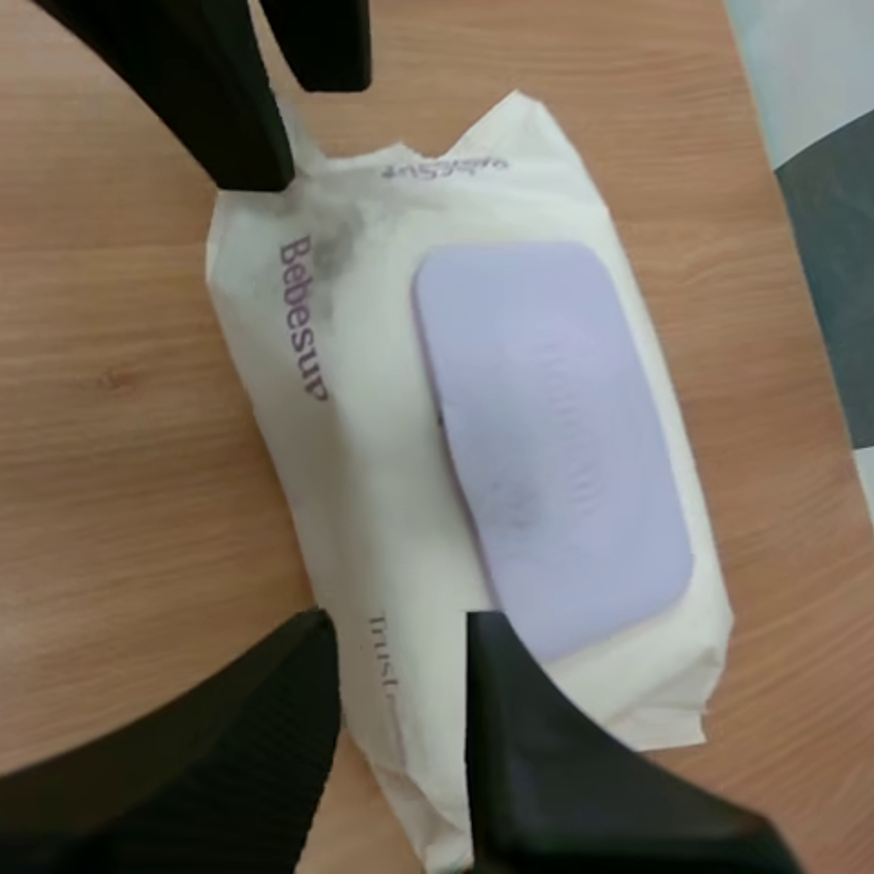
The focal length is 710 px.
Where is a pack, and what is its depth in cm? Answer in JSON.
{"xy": [343, 421], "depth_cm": 18.0}
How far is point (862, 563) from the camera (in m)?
0.353
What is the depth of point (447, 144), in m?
0.284
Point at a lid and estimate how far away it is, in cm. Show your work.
Pixel: (552, 447)
Endpoints: (497, 247), (614, 634)
Span in the image = √((614 − 497)² + (634 − 247)²) = 404 px
True span ≈ 11.1 cm
Distance from the camera = focal length × true span / span in the image = 710 × 11.1 / 404 = 19.5 cm
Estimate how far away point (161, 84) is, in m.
0.153
